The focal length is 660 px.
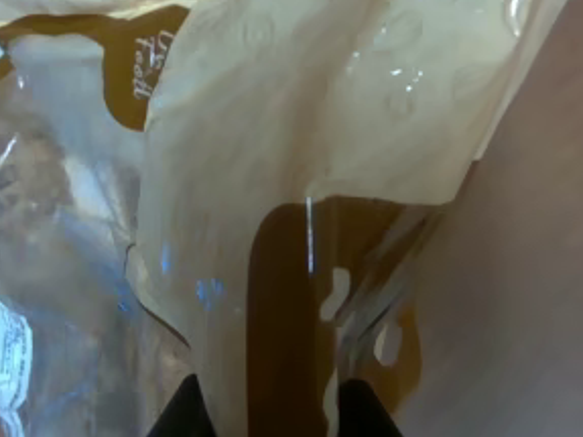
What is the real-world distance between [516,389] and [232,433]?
256mm

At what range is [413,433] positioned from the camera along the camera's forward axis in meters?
0.306

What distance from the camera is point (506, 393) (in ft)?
0.998

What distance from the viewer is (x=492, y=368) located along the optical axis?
30.4 centimetres

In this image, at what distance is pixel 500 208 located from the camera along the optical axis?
0.303 m

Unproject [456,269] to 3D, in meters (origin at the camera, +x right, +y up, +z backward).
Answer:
(0.075, -0.023, -0.304)

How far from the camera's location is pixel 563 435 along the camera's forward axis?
30.3 centimetres

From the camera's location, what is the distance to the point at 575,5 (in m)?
0.299

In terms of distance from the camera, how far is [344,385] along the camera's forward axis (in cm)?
8.9

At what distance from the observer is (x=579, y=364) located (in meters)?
0.303

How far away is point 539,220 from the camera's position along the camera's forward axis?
30.2 centimetres

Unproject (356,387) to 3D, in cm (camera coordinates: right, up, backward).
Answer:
(0.9, -2.2, -8.9)

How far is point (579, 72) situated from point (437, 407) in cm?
16.7

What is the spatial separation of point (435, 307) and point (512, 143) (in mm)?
83

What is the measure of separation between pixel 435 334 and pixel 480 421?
44mm

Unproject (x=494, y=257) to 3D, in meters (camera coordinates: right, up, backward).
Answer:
(0.093, -0.017, -0.303)

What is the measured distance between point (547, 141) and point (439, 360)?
112 mm
